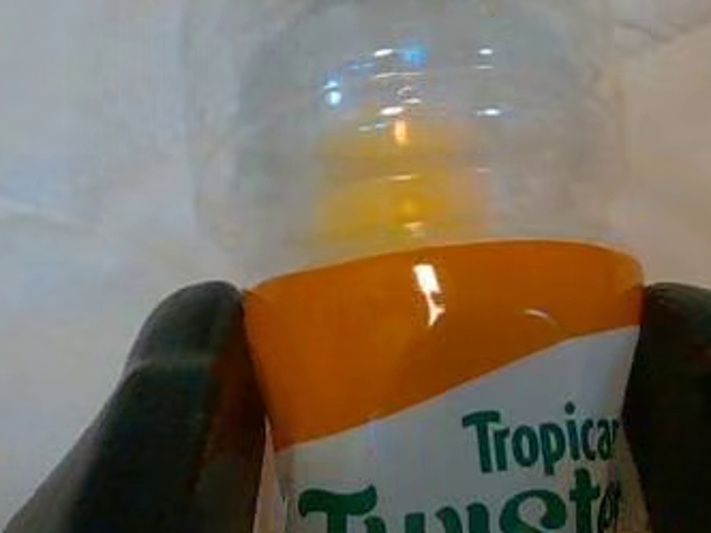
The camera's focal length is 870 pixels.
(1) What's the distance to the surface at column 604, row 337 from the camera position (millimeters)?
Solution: 85
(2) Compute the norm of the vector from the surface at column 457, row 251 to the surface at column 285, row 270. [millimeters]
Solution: 21
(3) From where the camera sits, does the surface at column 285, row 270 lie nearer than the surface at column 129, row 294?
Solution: yes
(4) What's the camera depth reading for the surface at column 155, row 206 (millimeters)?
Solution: 127
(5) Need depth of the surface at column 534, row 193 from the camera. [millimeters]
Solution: 90
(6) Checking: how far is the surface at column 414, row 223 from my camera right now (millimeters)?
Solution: 87
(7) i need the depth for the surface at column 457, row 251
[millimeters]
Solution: 82
